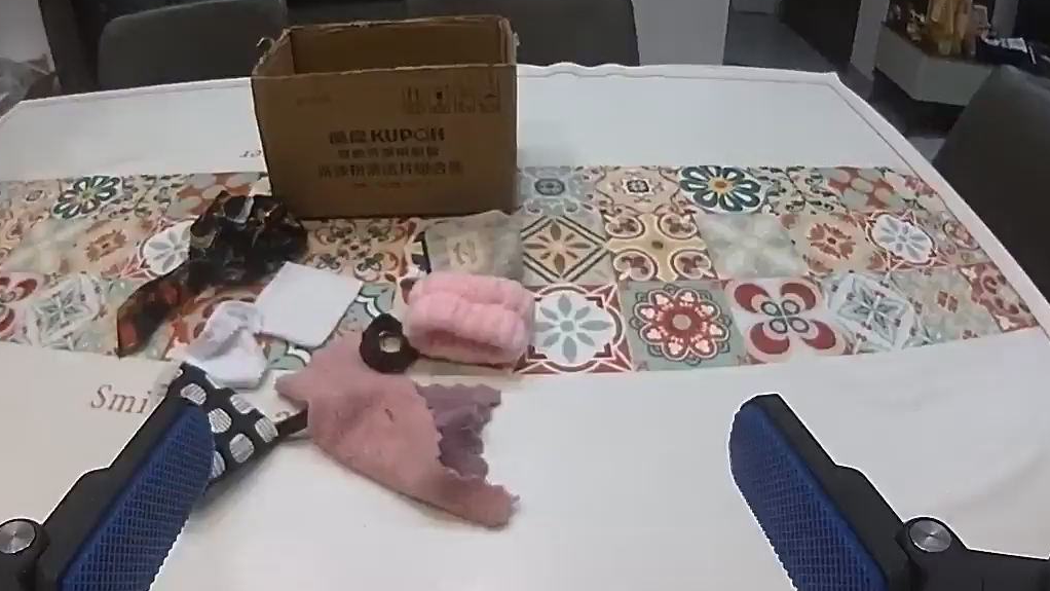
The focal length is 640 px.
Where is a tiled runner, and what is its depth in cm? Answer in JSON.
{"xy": [646, 266], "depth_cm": 53.1}
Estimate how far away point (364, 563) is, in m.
0.32
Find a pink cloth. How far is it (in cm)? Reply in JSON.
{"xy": [418, 442], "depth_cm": 37.7}
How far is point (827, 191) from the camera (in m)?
0.62
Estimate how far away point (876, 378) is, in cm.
40.5
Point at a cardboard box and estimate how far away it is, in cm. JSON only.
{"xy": [378, 117], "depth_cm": 54.0}
